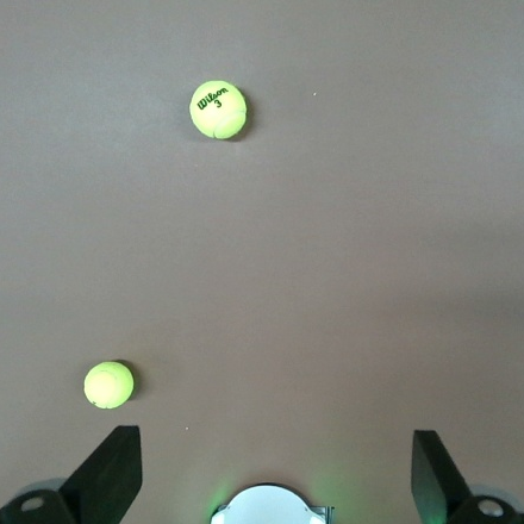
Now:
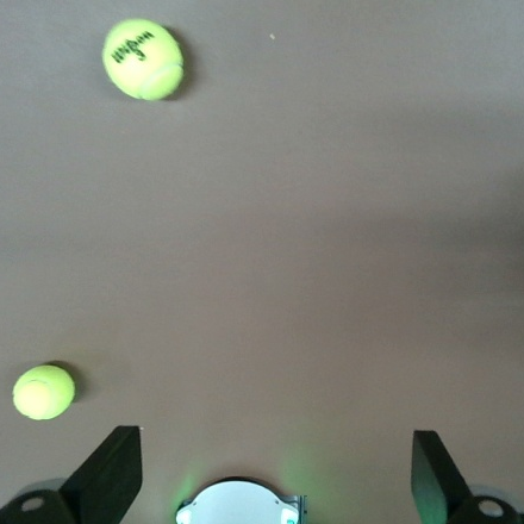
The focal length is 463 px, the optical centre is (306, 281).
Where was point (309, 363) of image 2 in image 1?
[338, 369]
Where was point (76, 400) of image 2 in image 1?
[134, 396]
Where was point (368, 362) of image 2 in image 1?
[392, 370]
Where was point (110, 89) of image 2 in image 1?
[189, 132]
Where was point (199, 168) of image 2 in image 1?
[253, 194]
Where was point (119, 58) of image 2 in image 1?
[202, 106]
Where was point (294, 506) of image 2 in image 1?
[322, 517]
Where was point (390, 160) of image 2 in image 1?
[408, 189]
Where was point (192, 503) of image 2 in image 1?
[226, 507]
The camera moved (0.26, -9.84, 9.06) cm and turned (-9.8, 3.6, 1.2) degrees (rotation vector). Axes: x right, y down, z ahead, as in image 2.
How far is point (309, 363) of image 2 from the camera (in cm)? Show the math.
In image 1: (338, 369)
Lens distortion: small
With the camera's turn undone = (338, 369) rotated by (9.8, -3.6, -1.2) degrees = (309, 288)
Parallax in y = 288 − 363 = -75 px
Pixels from centre = 288 − 281 = 7 px
Depth = (focal length × move down − pixels from centre × move ahead) / parallax = (463 × (-9.84) − 7 × 9.06) / (-75) = (-4555.92 − 63.42) / (-75) = -4619.34 / (-75) = 61.6 cm
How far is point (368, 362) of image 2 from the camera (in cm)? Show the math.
In image 1: (392, 370)
Lens distortion: small
With the camera's turn undone = (392, 370) rotated by (9.8, -3.6, -1.2) degrees = (362, 288)
Parallax in y = 288 − 362 = -74 px
Pixels from centre = 288 − 281 = 7 px
Depth = (focal length × move down − pixels from centre × move ahead) / parallax = (463 × (-9.84) − 7 × 9.06) / (-74) = (-4555.92 − 63.42) / (-74) = -4619.34 / (-74) = 62.4 cm
